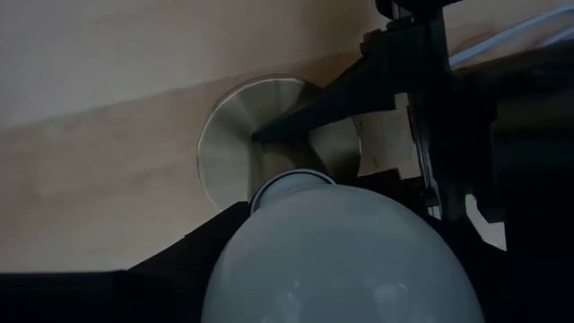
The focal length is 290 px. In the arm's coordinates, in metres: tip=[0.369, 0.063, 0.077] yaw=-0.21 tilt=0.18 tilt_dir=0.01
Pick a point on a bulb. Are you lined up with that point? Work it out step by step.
Bulb: at (341, 242)
Where the gripper would land: (279, 147)
Gap right in the image: about -0.008 m, ignoring height (the point only appears right of the landing spot because of the viewpoint)
Gap up in the image: about 0.020 m, ignoring height (the point only appears below the landing spot because of the viewpoint)
Image right, in the arm's axes = (cos(yaw), sin(yaw)) = (cos(-0.21), sin(-0.21)) = (0.978, -0.208)
Image up, in the arm's axes = (-sin(yaw), cos(yaw)) = (0.208, 0.978)
Move = gap right * image right + gap up * image up = -0.008 * (0.978, -0.208) + 0.020 * (0.208, 0.978) = (-0.004, 0.021) m
Goal = tip + move = (0.369, 0.063) + (-0.004, 0.021) = (0.365, 0.084) m
Distance to move = sqrt((-0.004)^2 + 0.021^2) = 0.021 m
Lined up (within 0.02 m)? 0.021 >= 0.02, so no
